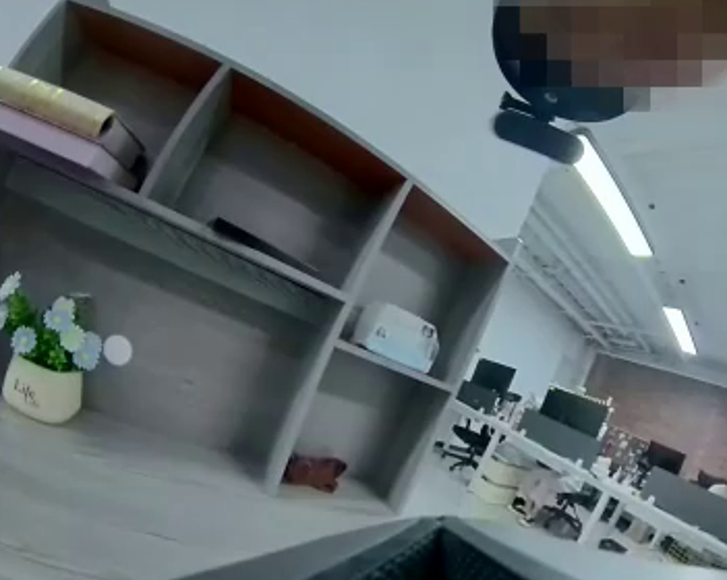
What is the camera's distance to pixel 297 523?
1.283 ft

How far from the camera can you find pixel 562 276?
3907mm

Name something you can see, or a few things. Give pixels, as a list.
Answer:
- flower pot [42, 382]

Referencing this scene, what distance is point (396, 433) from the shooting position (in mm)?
631

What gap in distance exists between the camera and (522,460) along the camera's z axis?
2.640m

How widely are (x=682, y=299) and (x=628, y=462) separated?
232.6 centimetres

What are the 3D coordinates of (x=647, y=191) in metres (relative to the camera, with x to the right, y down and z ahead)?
(2.163, -0.943, 1.901)

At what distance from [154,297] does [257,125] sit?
1.073 feet

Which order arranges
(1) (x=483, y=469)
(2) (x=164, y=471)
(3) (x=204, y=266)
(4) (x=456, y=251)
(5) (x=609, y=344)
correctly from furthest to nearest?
(5) (x=609, y=344) → (1) (x=483, y=469) → (4) (x=456, y=251) → (3) (x=204, y=266) → (2) (x=164, y=471)

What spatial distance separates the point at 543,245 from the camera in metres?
3.622

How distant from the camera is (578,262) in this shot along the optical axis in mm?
3249

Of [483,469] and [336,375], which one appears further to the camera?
[483,469]

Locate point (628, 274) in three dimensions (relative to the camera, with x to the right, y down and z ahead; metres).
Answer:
(3.029, -0.357, 2.894)

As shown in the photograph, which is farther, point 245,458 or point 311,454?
point 311,454

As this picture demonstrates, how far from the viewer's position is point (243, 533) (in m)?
0.330

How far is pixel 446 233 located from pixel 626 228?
2137mm

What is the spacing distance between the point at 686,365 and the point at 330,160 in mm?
6039

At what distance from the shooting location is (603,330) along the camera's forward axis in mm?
4211
